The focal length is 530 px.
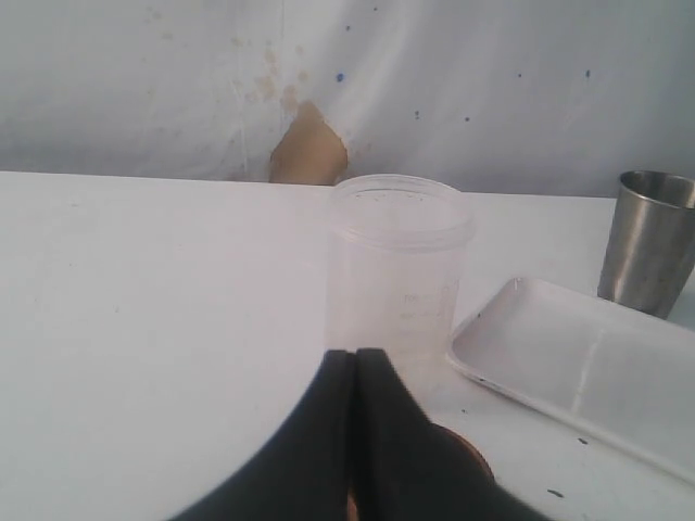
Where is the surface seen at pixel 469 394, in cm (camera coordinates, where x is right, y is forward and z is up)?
(8.9, 38.7, -11.4)

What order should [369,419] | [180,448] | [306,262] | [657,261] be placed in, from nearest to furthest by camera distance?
[369,419]
[180,448]
[657,261]
[306,262]

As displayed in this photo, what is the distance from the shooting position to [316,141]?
733 mm

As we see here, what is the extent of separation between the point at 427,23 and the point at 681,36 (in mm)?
333

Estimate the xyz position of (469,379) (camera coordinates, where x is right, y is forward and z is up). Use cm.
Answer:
(9.3, 40.1, -10.7)

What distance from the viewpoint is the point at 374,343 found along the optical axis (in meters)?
0.358

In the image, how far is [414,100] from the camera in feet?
2.350

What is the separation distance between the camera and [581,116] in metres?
0.742

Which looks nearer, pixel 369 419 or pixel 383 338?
pixel 369 419

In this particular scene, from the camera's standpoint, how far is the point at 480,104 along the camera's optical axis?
725 millimetres

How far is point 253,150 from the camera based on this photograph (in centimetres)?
73.7

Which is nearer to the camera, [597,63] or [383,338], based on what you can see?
[383,338]

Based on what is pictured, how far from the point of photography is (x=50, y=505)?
0.960 ft

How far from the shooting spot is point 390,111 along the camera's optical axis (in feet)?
2.367

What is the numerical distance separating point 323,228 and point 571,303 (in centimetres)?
27.0

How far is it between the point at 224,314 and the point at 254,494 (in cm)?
40.3

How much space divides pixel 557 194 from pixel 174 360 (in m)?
0.618

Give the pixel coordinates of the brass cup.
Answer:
[469,455]
